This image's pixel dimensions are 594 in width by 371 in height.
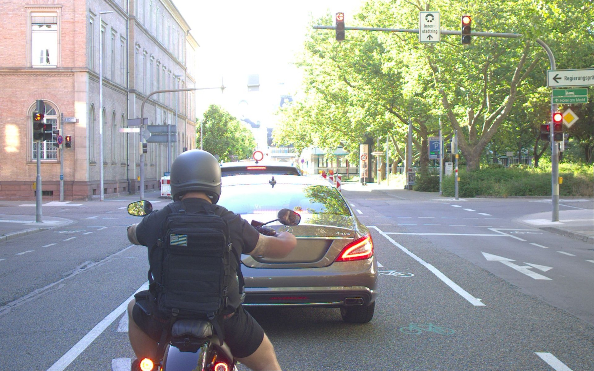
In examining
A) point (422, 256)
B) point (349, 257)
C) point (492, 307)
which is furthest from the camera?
point (422, 256)

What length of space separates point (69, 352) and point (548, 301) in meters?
5.91

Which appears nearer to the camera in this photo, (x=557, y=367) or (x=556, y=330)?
(x=557, y=367)

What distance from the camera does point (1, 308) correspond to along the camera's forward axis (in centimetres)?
1194

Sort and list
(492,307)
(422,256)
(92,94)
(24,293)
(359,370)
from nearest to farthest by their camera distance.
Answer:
(359,370) < (492,307) < (24,293) < (422,256) < (92,94)

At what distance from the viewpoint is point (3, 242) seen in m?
22.8

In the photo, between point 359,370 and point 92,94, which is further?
point 92,94

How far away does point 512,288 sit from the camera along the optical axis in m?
13.6

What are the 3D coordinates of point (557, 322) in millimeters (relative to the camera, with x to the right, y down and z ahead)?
(2634, 1403, 10653)

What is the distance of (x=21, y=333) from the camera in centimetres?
1012

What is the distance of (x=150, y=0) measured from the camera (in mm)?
64414

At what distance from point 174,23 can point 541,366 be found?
70.2 metres

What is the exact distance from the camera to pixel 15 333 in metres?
9.99

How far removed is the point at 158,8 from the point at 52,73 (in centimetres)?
2065

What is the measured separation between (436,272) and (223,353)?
10.8m

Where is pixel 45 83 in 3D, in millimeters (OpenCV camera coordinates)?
(-11400, -4436, 48350)

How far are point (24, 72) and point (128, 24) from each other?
33.7 feet

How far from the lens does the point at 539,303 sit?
12.2m

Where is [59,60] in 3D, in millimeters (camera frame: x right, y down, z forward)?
(-12073, -6158, 54301)

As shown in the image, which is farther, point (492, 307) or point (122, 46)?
point (122, 46)

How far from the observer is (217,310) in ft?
16.2

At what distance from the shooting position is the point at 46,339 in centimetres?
960

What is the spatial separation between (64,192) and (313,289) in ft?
133
